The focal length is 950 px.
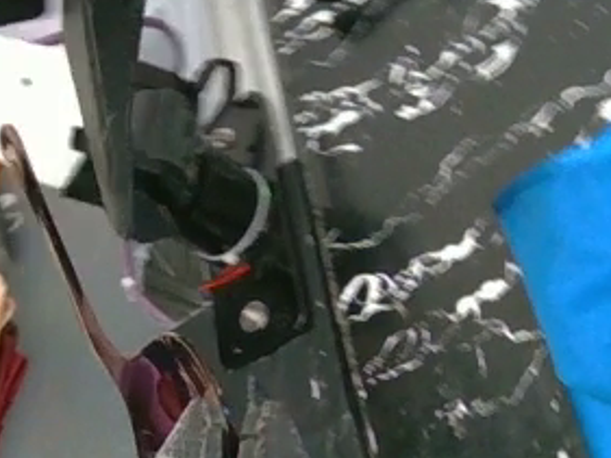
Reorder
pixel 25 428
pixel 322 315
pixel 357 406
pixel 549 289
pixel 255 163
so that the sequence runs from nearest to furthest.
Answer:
pixel 549 289 < pixel 357 406 < pixel 322 315 < pixel 255 163 < pixel 25 428

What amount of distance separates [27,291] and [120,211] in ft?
1.649

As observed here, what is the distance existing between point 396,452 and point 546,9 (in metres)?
0.259

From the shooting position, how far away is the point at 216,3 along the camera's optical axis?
0.760 meters

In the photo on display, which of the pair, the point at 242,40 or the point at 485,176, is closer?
the point at 485,176

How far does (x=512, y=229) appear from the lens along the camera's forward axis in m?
0.473

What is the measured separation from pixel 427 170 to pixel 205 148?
131 mm

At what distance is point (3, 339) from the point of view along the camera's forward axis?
2.407ft

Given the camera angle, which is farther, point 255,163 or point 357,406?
point 255,163

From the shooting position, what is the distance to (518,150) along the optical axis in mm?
512

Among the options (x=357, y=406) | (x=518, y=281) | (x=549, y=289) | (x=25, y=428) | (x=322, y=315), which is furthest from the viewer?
(x=25, y=428)

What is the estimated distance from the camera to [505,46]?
54.8cm

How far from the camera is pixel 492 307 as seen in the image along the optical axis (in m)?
0.483

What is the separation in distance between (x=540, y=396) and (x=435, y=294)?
8.8 cm

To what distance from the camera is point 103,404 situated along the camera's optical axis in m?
0.654

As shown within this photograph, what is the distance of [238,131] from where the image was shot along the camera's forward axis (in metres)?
0.674

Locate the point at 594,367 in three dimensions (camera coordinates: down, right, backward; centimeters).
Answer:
(6.1, 12.6, -41.2)

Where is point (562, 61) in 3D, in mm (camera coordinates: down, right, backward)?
(-89, 137, -518)

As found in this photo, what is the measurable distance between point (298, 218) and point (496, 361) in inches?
7.15

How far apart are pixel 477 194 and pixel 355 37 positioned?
169mm

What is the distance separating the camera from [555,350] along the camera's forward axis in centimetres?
43.3

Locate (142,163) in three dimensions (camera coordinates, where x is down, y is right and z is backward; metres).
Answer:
(-0.034, -0.088, -0.513)

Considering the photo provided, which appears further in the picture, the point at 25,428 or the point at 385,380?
the point at 25,428
